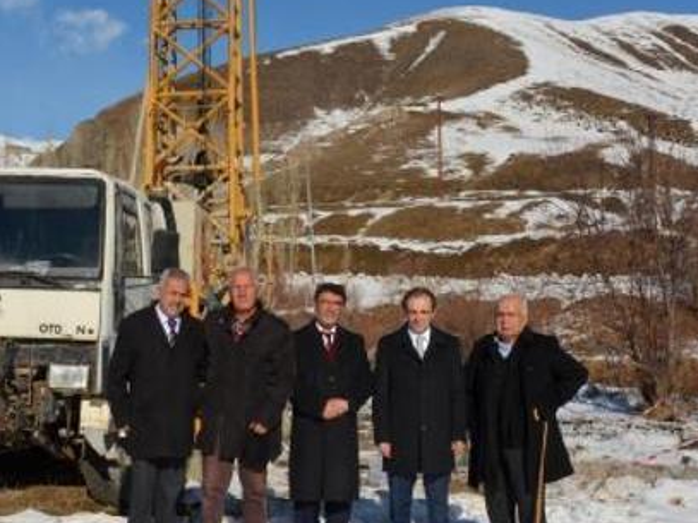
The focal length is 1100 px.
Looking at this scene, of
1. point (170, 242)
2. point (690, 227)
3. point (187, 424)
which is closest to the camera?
point (187, 424)

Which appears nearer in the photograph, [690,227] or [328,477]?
[328,477]

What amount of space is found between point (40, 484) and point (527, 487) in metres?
4.41

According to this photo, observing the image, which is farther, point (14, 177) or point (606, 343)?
point (606, 343)

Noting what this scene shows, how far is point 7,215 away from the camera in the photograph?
8.14 metres

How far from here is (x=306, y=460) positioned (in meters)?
6.97

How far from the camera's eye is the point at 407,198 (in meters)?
73.6

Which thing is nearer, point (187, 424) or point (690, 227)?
point (187, 424)

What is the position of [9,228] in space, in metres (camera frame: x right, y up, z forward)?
(-2.51, 0.24, 8.10)

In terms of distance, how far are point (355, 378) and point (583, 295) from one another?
21.0 meters

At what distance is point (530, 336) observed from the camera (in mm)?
6982

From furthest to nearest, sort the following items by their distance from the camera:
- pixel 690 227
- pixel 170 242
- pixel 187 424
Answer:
pixel 690 227
pixel 170 242
pixel 187 424

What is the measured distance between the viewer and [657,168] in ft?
60.9

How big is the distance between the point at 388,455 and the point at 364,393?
422 millimetres

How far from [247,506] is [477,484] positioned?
1.47 metres

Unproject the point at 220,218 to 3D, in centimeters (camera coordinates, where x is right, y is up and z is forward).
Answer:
(-231, 77, 1974)

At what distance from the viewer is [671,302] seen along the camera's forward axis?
1819 cm

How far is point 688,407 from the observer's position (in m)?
18.5

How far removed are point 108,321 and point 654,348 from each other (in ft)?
42.2

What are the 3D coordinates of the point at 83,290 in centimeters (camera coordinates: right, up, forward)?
(-186, -20, 766)

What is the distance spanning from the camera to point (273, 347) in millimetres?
6873

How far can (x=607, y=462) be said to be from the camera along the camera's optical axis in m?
12.5

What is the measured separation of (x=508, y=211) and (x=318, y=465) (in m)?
59.0
